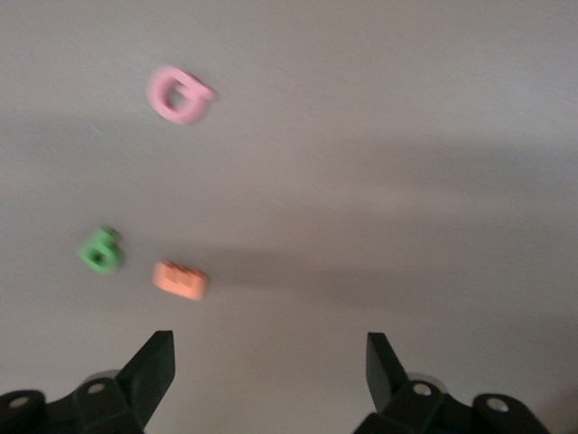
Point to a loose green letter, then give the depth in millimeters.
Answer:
(102, 250), 259 millimeters

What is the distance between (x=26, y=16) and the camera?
0.227 metres

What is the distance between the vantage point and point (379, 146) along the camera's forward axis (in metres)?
0.227

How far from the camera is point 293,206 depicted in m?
0.244

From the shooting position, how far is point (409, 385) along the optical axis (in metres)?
0.109

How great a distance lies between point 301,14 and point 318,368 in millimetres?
252

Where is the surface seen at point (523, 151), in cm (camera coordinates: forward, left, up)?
(22.0, -14.7, 4.4)

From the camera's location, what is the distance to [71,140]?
0.247m

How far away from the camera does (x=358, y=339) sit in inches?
10.52

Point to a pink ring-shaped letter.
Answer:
[180,95]

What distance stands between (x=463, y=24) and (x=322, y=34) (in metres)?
0.083

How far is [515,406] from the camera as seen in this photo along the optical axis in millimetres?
96

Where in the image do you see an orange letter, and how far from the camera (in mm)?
[181, 279], 260 mm

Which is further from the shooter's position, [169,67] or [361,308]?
[361,308]

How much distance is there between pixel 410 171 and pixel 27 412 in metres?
0.219

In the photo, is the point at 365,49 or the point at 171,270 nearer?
the point at 365,49

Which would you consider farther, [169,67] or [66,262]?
[66,262]

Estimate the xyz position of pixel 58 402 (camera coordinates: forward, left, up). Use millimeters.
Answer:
(107, 72, -56)

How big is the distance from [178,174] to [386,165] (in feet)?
0.469

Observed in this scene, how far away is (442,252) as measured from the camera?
9.54 inches
